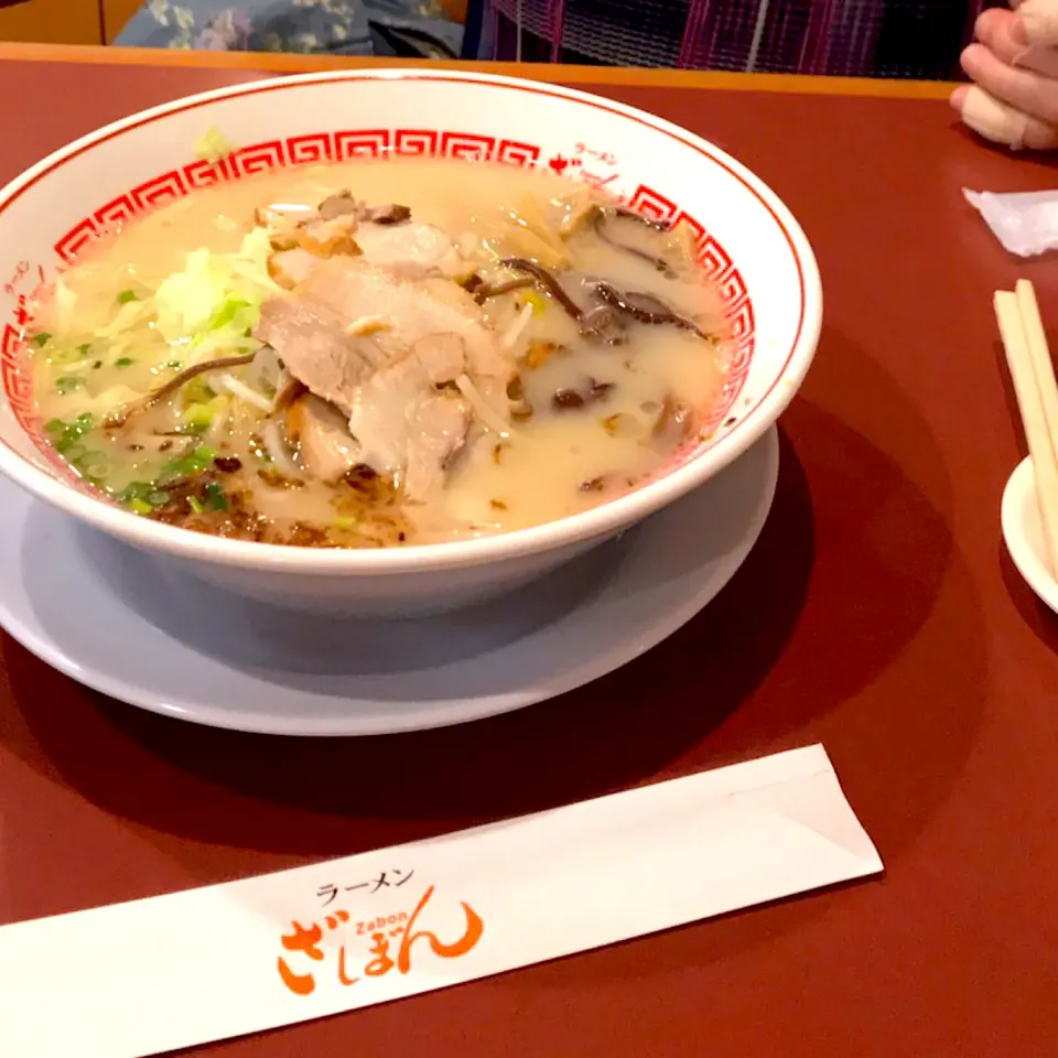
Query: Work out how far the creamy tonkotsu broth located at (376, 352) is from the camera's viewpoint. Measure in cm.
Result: 41.8 cm or so.
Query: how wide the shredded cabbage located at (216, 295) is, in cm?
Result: Around 3.6 cm, I'd say.
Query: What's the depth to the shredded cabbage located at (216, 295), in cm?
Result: 44.7 cm from the camera.
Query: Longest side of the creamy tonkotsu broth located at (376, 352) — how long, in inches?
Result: Maybe 6.8 in.
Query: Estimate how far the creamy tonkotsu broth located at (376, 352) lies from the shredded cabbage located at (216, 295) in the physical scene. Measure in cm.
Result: About 5.6 cm, straight-line.
